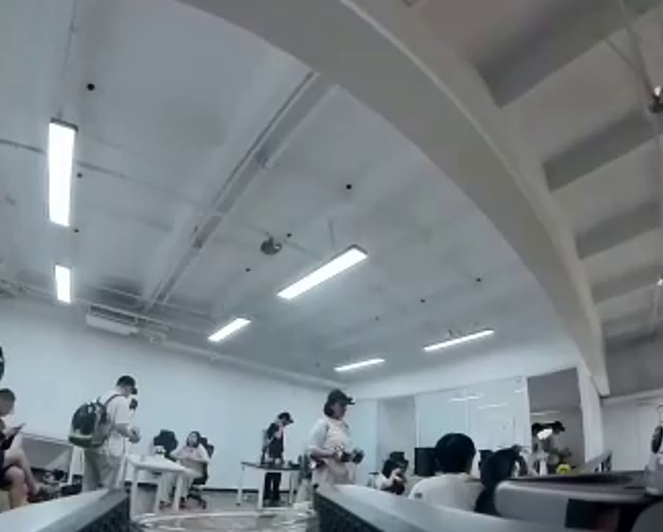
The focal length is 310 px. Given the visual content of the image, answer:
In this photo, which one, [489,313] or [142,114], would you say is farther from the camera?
[489,313]

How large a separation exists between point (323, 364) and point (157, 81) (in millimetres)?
6519

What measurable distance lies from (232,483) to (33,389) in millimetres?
4256

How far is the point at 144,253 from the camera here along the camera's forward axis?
3.701m

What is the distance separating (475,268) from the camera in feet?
15.947

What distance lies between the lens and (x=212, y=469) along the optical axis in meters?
4.764

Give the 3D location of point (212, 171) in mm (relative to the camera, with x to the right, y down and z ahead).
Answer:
(-1076, -943, 2828)

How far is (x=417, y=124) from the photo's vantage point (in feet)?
3.744

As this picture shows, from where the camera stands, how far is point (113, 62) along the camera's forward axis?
5.737ft

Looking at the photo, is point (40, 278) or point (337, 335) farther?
point (337, 335)

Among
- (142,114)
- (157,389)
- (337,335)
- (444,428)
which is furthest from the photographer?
(337,335)

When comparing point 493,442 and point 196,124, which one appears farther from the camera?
point 493,442

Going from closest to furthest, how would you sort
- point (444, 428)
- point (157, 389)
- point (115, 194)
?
point (115, 194), point (157, 389), point (444, 428)

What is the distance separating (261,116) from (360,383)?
6.300 metres

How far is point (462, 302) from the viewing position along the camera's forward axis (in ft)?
19.160

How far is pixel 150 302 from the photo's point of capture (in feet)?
15.115

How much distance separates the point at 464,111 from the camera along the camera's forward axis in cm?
112.4

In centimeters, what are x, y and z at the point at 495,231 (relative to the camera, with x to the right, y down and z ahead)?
(212.0, -49.2, 414.8)

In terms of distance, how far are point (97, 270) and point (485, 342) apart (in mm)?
6865

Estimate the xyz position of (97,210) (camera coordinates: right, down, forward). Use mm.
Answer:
(-2572, -775, 2898)

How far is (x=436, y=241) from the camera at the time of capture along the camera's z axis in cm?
431.1

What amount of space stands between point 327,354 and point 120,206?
575.0 cm

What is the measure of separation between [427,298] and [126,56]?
5.352 meters
